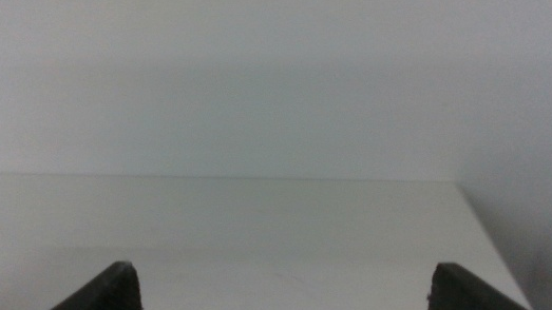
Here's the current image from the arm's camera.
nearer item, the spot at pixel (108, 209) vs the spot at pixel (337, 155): spot at pixel (108, 209)
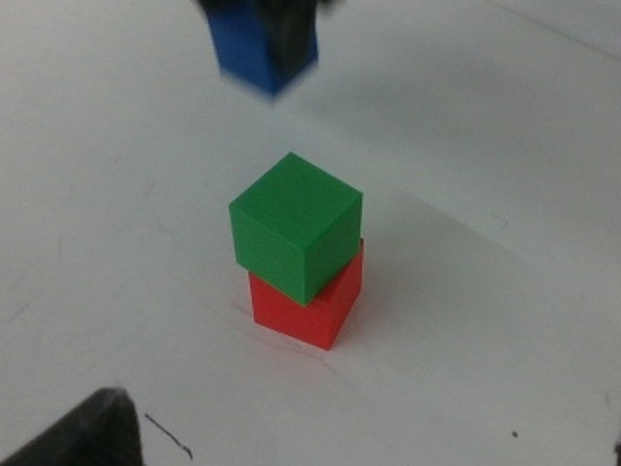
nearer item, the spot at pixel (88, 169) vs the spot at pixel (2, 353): spot at pixel (2, 353)
